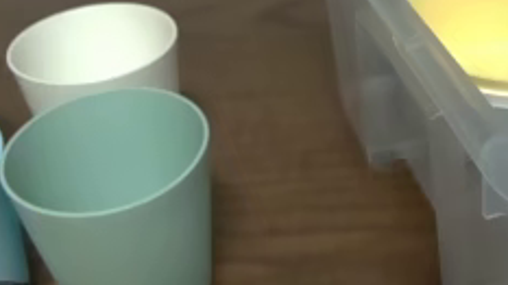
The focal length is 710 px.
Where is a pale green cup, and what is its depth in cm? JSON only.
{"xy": [105, 162], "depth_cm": 30.8}
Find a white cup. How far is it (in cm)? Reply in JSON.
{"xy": [101, 48], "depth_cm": 36.6}
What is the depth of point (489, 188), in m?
0.17
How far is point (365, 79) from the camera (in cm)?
35.4
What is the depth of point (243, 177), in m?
0.38
